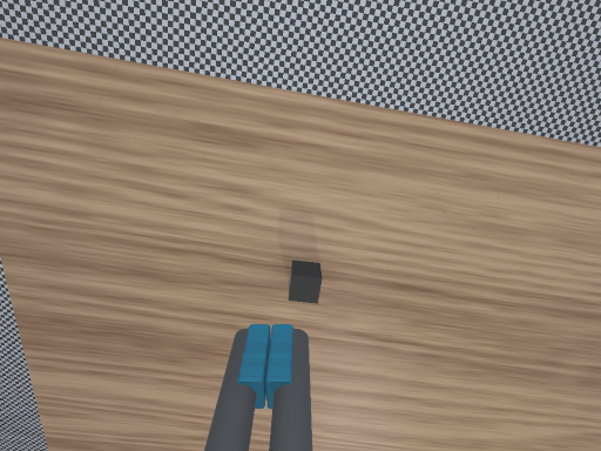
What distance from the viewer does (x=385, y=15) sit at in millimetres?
801

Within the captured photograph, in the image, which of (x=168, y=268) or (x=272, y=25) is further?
(x=272, y=25)

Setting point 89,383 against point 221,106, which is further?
point 89,383

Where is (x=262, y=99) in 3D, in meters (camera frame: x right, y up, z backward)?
(-0.030, 0.098, -0.229)

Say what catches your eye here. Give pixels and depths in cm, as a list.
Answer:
- cube (304, 282): 26.1 cm

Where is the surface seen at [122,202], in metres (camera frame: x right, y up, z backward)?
(-0.156, 0.020, -0.260)

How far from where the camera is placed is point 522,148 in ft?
0.805

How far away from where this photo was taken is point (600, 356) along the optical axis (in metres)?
0.334

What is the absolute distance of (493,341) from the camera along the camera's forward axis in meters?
0.324

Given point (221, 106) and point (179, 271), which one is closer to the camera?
point (221, 106)

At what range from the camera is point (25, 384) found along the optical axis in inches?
51.64

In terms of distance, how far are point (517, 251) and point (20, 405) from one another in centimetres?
201.5

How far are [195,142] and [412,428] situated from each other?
0.422 metres

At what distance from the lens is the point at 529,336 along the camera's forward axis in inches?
12.69

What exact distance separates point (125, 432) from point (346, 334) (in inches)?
12.43

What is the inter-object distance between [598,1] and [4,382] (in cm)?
252.5

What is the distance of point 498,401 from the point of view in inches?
14.20

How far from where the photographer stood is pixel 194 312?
1.004 ft
